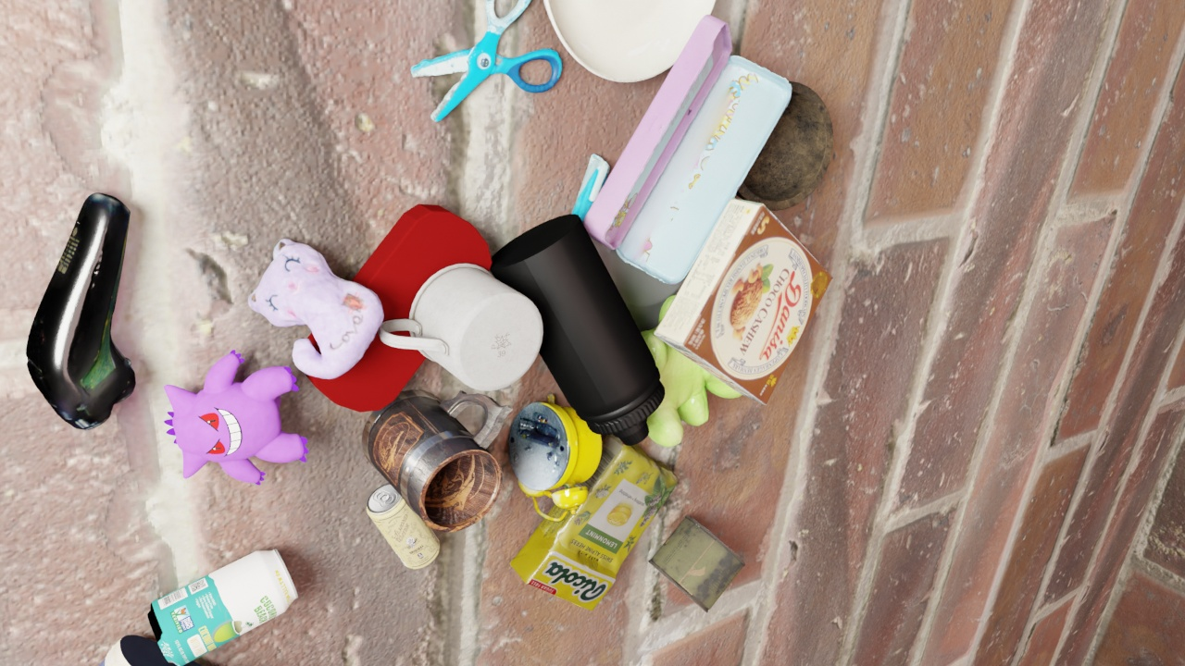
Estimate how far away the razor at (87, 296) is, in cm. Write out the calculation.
Edges: (89, 195), (97, 426)
True size across the line of sight ≈ 15.0 cm
Size in the image = √((97 − 89)² + (426 − 195)²) = 231 px
Focal length ≈ 850 px
Depth = focal length × true size / size in the image = 850 × 15.0 / 231 = 55.2 cm
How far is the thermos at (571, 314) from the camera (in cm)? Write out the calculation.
Edges: (524, 232), (645, 438)
True size across the line of sight ≈ 20.7 cm
Size in the image = √((645 − 524)² + (438 − 232)²) = 239 px
Depth = focal length × true size / size in the image = 850 × 20.7 / 239 = 73.6 cm
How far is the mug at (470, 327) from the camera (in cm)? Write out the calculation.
Edges: (415, 293), (538, 356)
True size across the line of sight ≈ 10.5 cm
Size in the image = √((538 − 415)² + (356 − 293)²) = 138 px
Depth = focal length × true size / size in the image = 850 × 10.5 / 138 = 64.7 cm
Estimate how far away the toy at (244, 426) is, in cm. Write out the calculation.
Edges: (174, 441), (307, 441)
True size across the line of sight ≈ 9.7 cm
Size in the image = 307 − 174 = 133 px
Depth = focal length × true size / size in the image = 850 × 9.7 / 133 = 62.0 cm
